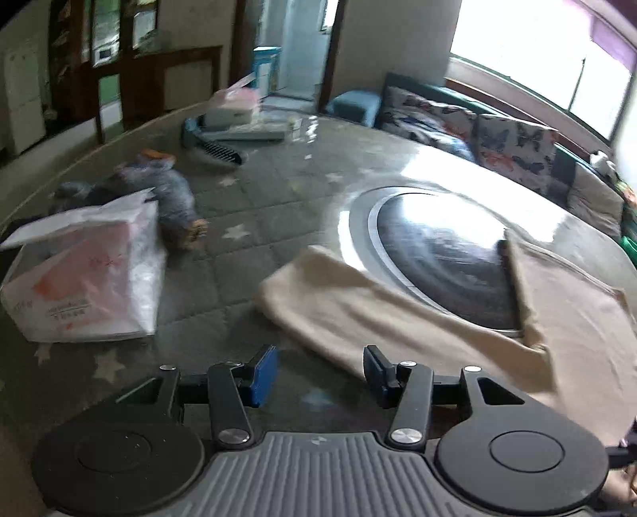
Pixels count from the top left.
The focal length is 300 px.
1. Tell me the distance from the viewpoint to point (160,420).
0.061 m.
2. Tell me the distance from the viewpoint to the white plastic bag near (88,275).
0.138 m.
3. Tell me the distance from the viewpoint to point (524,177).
1.496 m.
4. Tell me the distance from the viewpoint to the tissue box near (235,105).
0.401 m.
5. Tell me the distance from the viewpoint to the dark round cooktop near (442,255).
0.283 m.
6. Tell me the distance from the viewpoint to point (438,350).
0.194 m.
